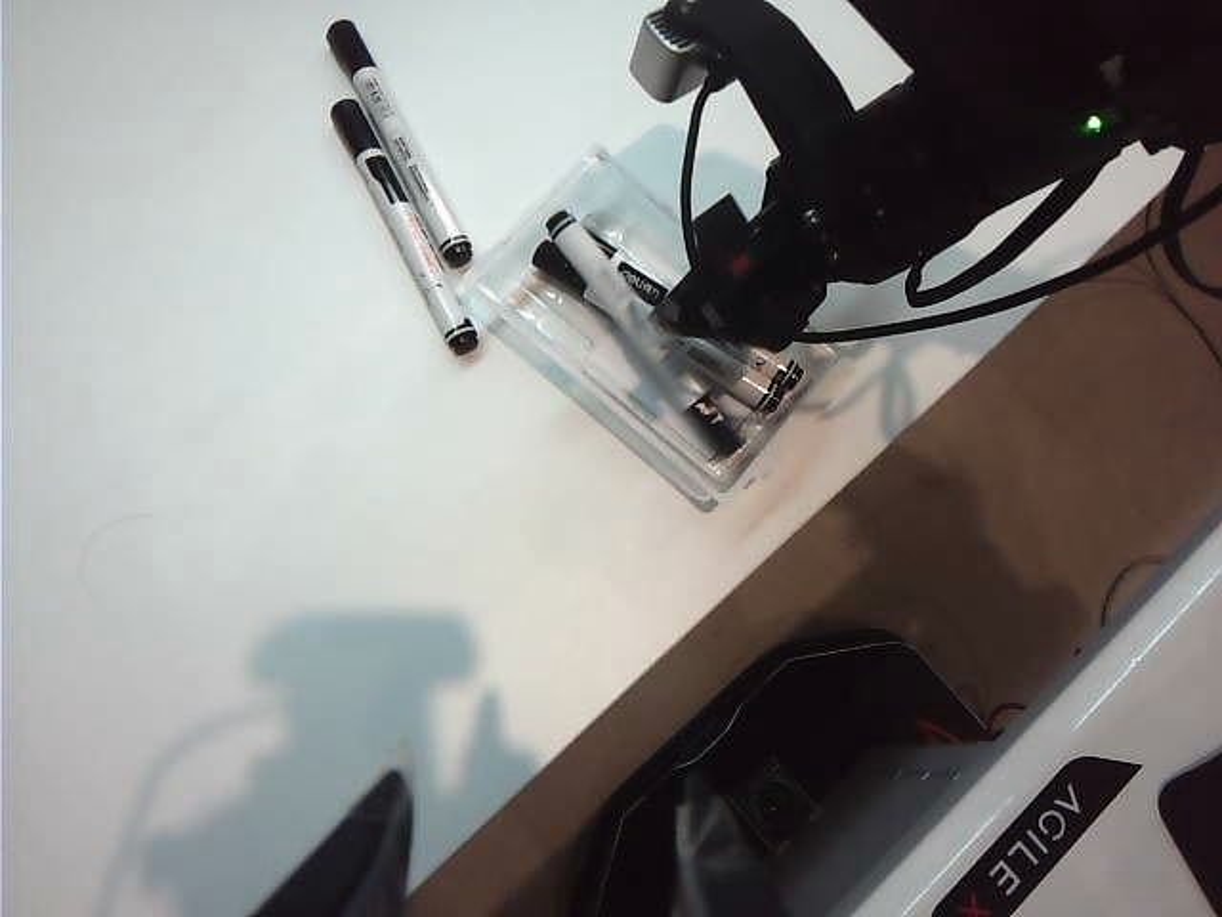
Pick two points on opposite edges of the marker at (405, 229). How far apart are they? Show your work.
Actual size ≈ 14.7 cm
Endpoints: (339, 101), (469, 353)
Apparent size = √((469 - 339)² + (353 - 101)²) = 284 px
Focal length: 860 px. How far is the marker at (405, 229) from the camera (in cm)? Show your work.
Distance = focal length × actual size / apparent size = 860 × 14.7 / 284 = 44.5 cm
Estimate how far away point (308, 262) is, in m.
0.44
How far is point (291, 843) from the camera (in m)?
0.38
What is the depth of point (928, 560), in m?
1.22
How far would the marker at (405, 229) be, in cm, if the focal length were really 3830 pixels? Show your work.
Distance = focal length × actual size / apparent size = 3830 × 14.7 / 284 = 198.2 cm
